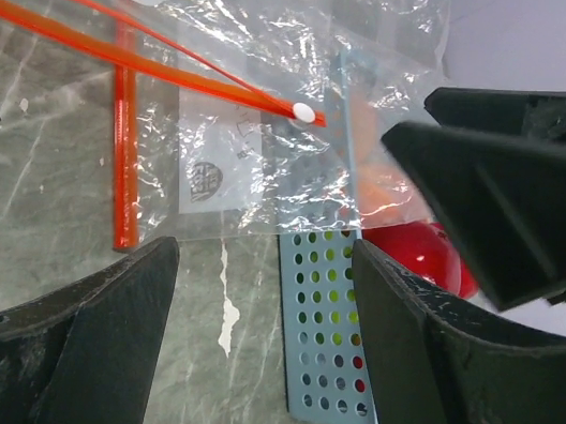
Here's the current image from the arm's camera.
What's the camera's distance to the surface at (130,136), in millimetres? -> 257 millimetres.
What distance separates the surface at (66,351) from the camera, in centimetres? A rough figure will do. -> 8 centimetres.
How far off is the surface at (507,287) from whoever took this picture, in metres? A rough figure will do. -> 0.16 metres.
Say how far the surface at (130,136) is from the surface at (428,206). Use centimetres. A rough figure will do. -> 18 centimetres.
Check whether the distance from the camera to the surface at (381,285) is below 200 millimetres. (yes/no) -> Yes.
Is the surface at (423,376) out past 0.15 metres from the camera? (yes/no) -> No.
